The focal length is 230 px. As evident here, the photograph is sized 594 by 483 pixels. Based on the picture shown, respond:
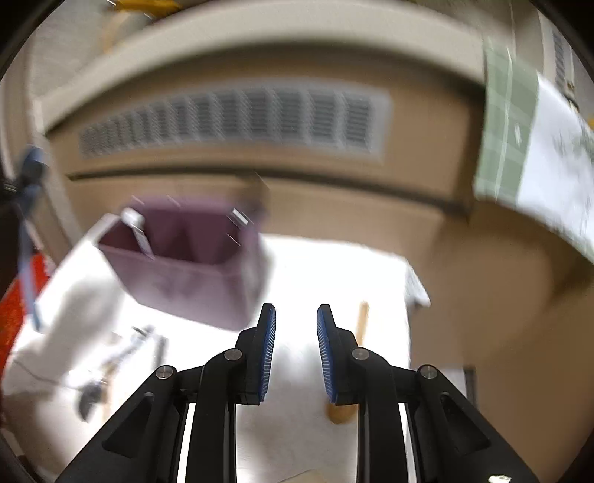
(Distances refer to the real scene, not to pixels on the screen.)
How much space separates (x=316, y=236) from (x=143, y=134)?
316mm

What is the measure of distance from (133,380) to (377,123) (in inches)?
15.11

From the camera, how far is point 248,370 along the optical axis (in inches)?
2.89

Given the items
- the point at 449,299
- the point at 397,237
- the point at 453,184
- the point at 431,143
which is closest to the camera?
the point at 431,143

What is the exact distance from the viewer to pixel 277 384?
7.42 inches

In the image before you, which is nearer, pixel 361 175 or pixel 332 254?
pixel 361 175

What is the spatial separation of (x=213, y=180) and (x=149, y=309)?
0.648 ft

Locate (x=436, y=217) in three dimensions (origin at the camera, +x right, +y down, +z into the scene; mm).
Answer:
(190, -47, 263)

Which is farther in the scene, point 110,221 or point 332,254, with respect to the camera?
point 110,221

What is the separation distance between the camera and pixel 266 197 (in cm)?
30.4

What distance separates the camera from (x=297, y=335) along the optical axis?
0.228m

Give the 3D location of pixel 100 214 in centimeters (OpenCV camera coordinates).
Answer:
(-48.5, -9.2, 40.8)

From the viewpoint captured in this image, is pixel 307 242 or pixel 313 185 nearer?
pixel 313 185

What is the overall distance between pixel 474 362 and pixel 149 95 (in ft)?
3.274

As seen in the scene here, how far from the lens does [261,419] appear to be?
16.3 centimetres

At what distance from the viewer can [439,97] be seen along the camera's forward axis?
0.548ft

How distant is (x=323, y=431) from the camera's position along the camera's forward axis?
6.09 inches

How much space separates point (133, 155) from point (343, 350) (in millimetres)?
408

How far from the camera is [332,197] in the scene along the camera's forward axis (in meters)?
0.284

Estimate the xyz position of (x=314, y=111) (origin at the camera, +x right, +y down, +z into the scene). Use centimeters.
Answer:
(2.1, -15.4, 21.5)

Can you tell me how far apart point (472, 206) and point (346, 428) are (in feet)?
0.996

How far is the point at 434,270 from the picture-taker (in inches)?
12.55

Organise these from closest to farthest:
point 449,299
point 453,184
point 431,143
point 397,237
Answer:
1. point 431,143
2. point 453,184
3. point 397,237
4. point 449,299
